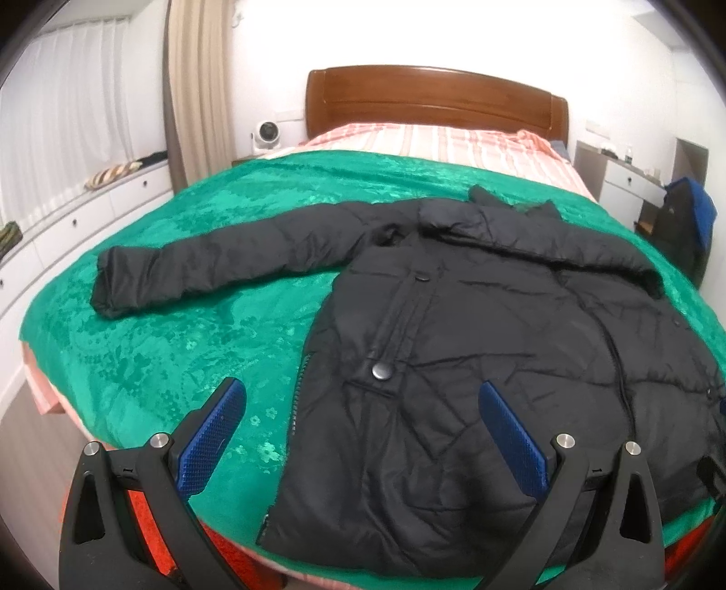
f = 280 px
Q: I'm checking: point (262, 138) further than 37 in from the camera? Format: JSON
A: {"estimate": true}
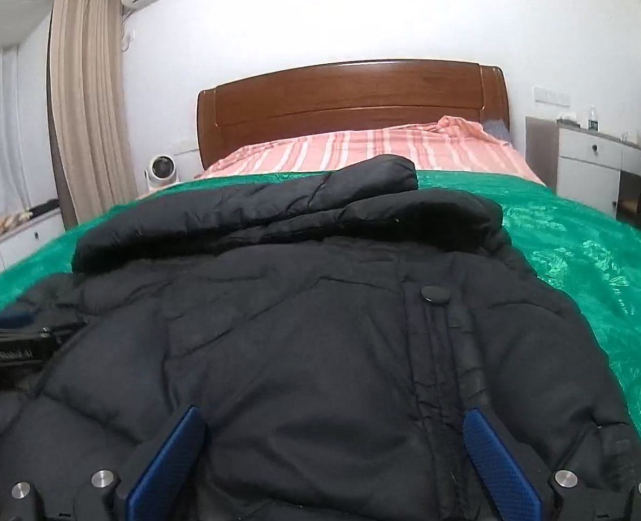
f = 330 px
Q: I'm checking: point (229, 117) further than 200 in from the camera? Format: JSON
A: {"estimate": false}
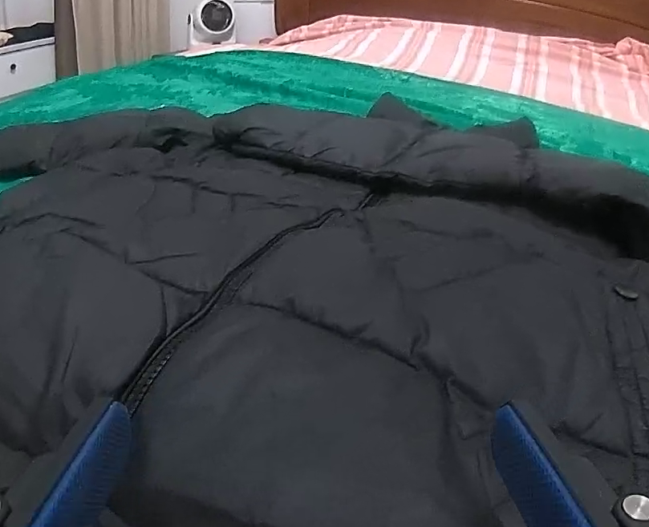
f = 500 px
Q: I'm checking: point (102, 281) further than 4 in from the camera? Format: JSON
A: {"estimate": true}
